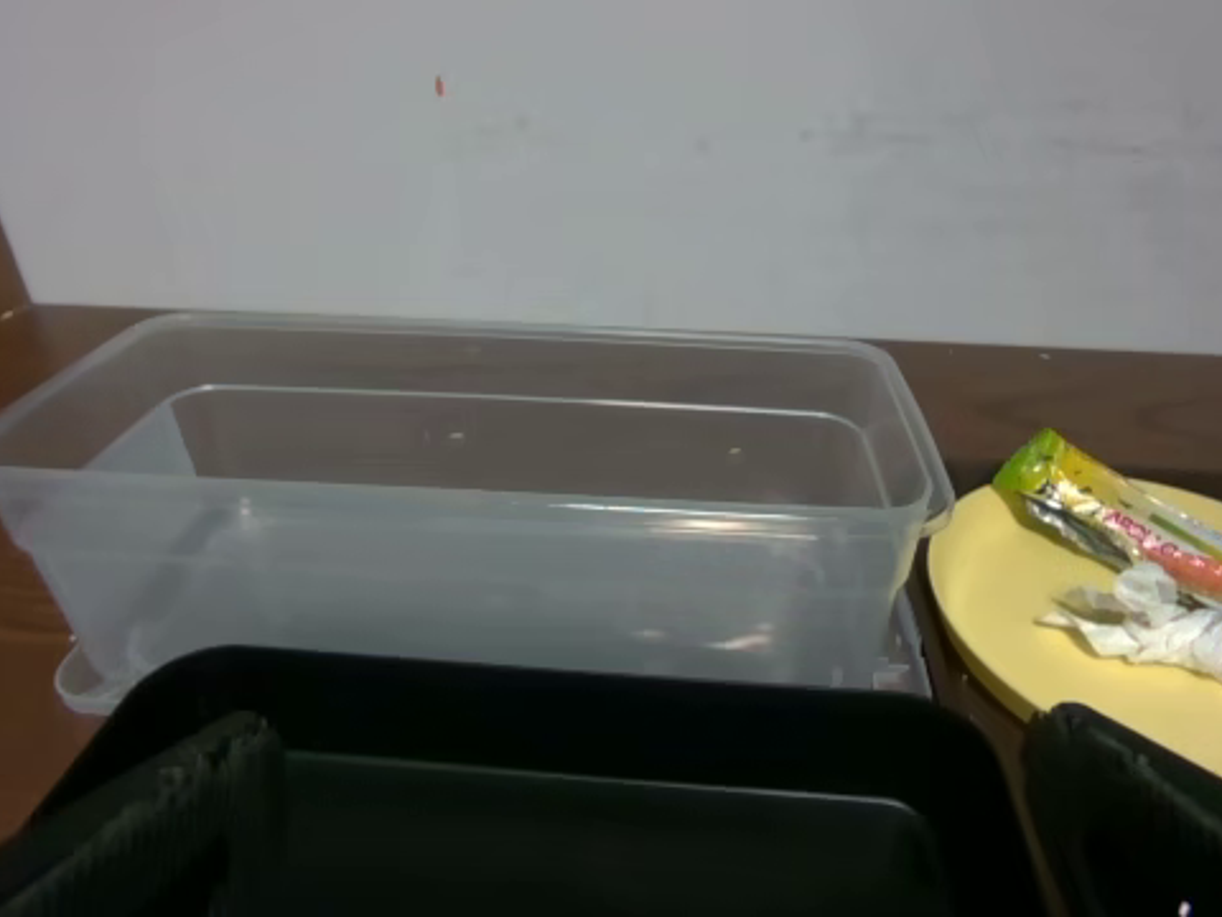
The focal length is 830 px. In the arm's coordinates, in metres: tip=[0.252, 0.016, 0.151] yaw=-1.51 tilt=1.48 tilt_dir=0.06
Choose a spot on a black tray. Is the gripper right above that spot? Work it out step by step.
Black tray: pixel (594, 790)
Where the gripper would land: below the picture
Gap right in the picture ≈ -0.012 m
Gap up in the picture ≈ 0.113 m
Picture right, in the arm's axes = (cos(yaw), sin(yaw)) = (cos(-1.51), sin(-1.51)) = (0.061, -0.998)
Picture up, in the arm's axes = (-sin(yaw), cos(yaw)) = (0.998, 0.061)
Move = gap right · picture right + gap up · picture up = -0.012 · (0.061, -0.998) + 0.113 · (0.998, 0.061) = (0.112, 0.019) m
Goal = tip + move = (0.252, 0.016) + (0.112, 0.019) = (0.364, 0.035) m
Distance to move = √(0.112² + 0.019²) = 0.114 m
Lined up (within 0.02 m)? 0.114 ≥ 0.02, so no
